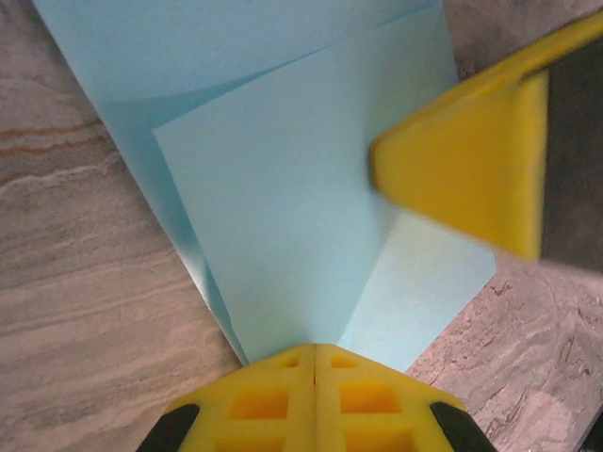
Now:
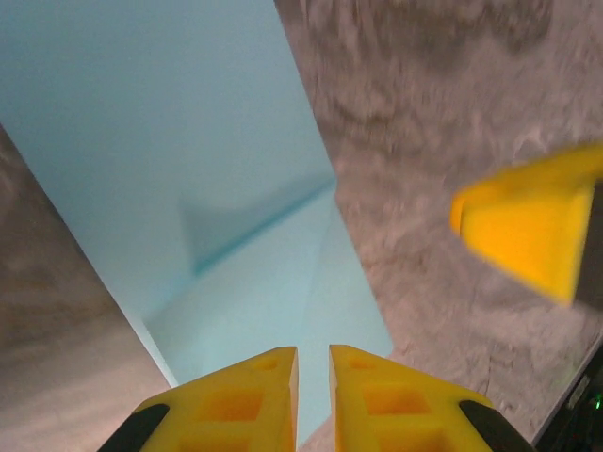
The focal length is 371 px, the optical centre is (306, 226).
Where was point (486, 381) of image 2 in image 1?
[571, 339]
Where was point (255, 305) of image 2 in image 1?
[327, 192]
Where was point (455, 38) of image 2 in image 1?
out of view
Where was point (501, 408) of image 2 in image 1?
[579, 372]
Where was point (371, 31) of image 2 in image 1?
out of view
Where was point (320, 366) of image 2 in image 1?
[405, 301]
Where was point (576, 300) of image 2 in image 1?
moved
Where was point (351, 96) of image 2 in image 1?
out of view
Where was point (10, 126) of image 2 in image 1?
out of view
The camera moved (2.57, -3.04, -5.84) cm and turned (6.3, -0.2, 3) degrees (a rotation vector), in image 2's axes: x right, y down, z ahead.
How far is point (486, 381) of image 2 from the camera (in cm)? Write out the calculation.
Same point in image 1: (571, 339)
Lens distortion: small
Without the rotation = (571, 339) rotated by (-6.3, 0.2, -3) degrees = (590, 371)
Disparity in x = 590 - 486 = 104 px
Pixels from centre = 590 - 306 = 284 px
Depth = (focal length × move right - pixels from centre × move ahead) / disparity = (371 × 2.57 - 284 × (-5.84)) / 104 = (953.47 - (-1658.56)) / 104 = 2612.03 / 104 = 25.1 cm
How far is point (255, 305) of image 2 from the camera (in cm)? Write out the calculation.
Same point in image 1: (327, 192)
Lens distortion: small
Without the rotation = (327, 192) rotated by (-6.3, 0.2, -3) degrees = (327, 232)
Disparity in y = 232 - 305 = -73 px
Pixels from centre = 232 - 226 = 6 px
Depth = (focal length × move down - pixels from centre × move ahead) / disparity = (371 × (-3.04) - 6 × (-5.84)) / (-73) = (-1127.84 - (-35.04)) / (-73) = -1092.8 / (-73) = 15.0 cm
